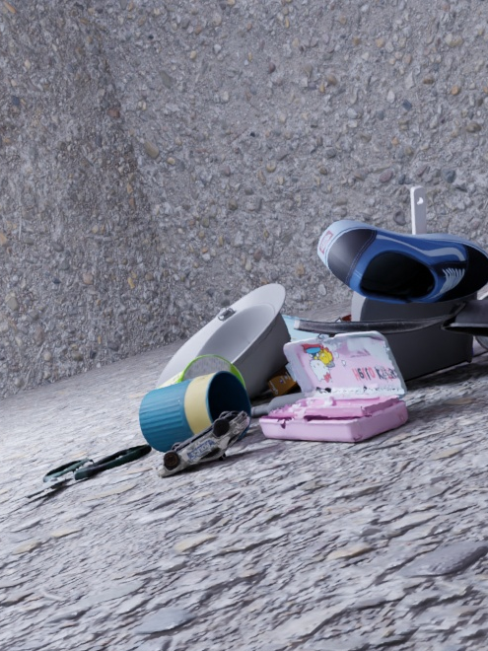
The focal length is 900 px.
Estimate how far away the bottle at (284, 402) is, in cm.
109.2
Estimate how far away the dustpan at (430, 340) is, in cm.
106.2
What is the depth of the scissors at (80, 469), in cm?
106.5
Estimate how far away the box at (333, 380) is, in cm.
94.7
